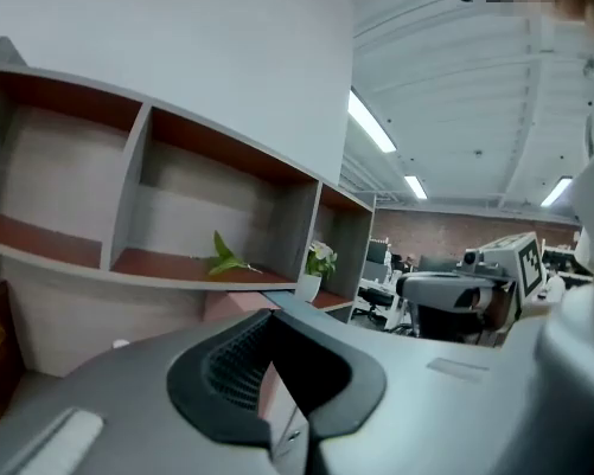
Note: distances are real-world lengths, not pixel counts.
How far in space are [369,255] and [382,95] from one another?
2.060 metres

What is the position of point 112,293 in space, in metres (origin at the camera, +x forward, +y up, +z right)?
(0.221, -0.112, -0.334)

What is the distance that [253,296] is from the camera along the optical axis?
0.264 meters

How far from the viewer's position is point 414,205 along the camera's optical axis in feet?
14.560

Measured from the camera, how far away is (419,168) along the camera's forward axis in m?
3.123

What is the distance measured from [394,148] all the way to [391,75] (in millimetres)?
913

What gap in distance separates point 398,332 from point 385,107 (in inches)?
103.10

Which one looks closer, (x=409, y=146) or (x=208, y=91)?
(x=208, y=91)

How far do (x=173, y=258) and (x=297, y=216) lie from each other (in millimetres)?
252

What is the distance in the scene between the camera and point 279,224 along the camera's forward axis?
406 millimetres

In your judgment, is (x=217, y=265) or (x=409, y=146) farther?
(x=409, y=146)

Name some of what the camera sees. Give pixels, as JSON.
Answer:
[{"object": "pink book", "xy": [269, 386]}]

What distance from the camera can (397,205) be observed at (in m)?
4.659

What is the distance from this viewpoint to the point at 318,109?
502 mm

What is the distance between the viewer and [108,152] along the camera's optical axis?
183 millimetres

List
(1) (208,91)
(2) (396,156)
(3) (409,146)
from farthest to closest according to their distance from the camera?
(2) (396,156) → (3) (409,146) → (1) (208,91)

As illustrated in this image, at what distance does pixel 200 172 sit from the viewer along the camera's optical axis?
304 mm

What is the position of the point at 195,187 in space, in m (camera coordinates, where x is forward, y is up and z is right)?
(0.302, 0.096, -0.196)
